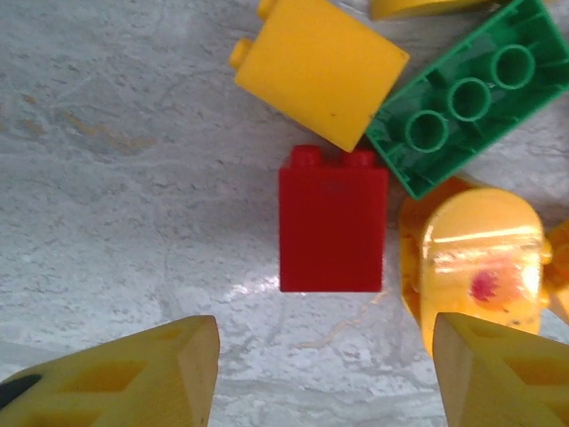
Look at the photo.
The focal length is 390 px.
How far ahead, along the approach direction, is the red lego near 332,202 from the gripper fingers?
roughly 3 cm

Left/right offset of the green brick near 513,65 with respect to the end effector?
right by 6 cm

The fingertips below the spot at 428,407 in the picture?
no

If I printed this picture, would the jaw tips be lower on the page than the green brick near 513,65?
yes

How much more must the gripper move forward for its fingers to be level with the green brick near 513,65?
roughly 6 cm

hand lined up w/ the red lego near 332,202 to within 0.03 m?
yes

